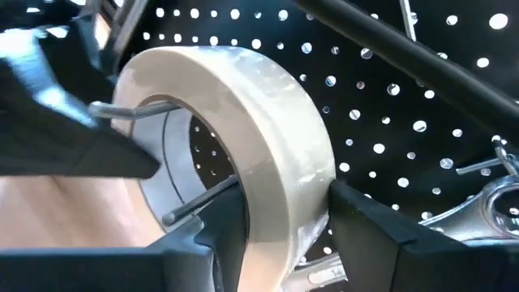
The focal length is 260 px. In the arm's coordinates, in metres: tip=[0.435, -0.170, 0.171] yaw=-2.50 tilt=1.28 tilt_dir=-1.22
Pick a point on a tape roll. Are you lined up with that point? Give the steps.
Tape roll: at (242, 146)
Going straight down, the gripper lands at: (290, 191)
Gap right in the picture ≈ -0.031 m
Gap up in the picture ≈ 0.000 m
Picture right, in the arm's axes = (cos(yaw), sin(yaw)) = (cos(-2.50), sin(-2.50)) = (-0.801, -0.598)
Picture up, in the arm's axes = (-sin(yaw), cos(yaw)) = (0.598, -0.801)
Move = gap right · picture right + gap up · picture up = -0.031 · (-0.801, -0.598) + 0.000 · (0.598, -0.801) = (0.025, 0.019) m
Goal = tip + move = (0.435, -0.170) + (0.025, 0.019) = (0.460, -0.151) m
Distance to move = √(0.025² + 0.019²) = 0.031 m
Lined up (within 0.02 m)? 0.031 ≥ 0.02, so no
